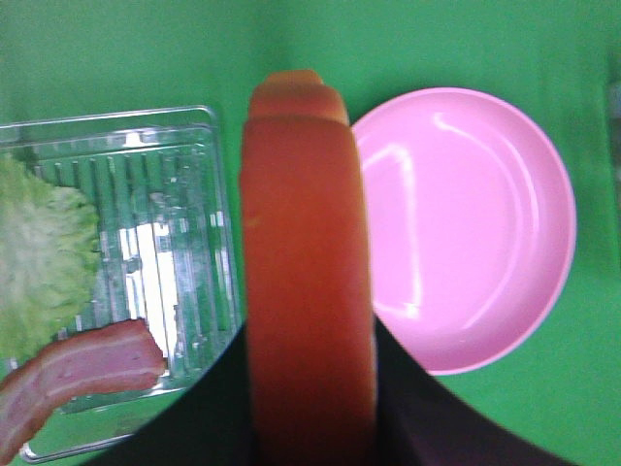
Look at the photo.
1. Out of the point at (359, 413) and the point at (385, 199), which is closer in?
The point at (359, 413)
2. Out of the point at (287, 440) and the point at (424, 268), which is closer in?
The point at (287, 440)
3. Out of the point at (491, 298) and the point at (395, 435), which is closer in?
The point at (395, 435)
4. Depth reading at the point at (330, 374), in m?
Approximately 0.067 metres
